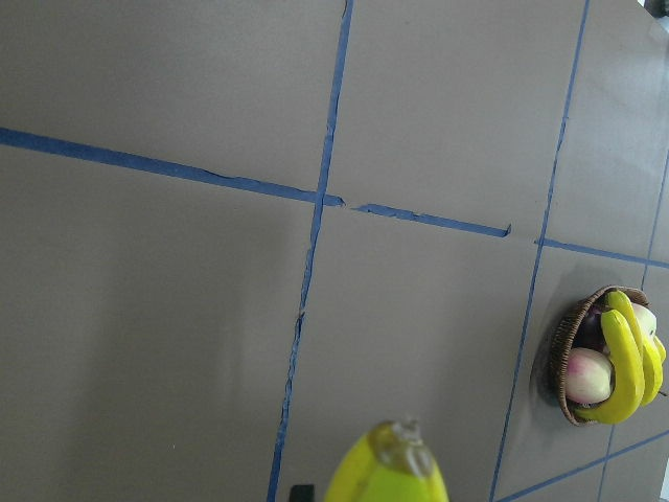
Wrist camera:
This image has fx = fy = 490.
(1) The surface at (x=533, y=86) — depth in cm?
Solution: approx. 63 cm
(2) What's the camera's distance to the surface at (x=366, y=289) in cm?
Solution: approx. 50 cm
(3) What's the range from the camera to the surface at (x=617, y=267) in cm?
Solution: approx. 86 cm
(4) Could you figure out which of the surface at (x=155, y=385) and the surface at (x=26, y=274) is farther away?
Solution: the surface at (x=155, y=385)
(5) Of the surface at (x=661, y=69) and the surface at (x=119, y=486), which sits deeper in the scene?
Solution: the surface at (x=661, y=69)
(6) The surface at (x=155, y=385) and the surface at (x=661, y=69): distance in cm?
Solution: approx. 96 cm
(7) Straight-line distance, the surface at (x=366, y=289) to the surface at (x=533, y=86) in cm?
Solution: approx. 36 cm
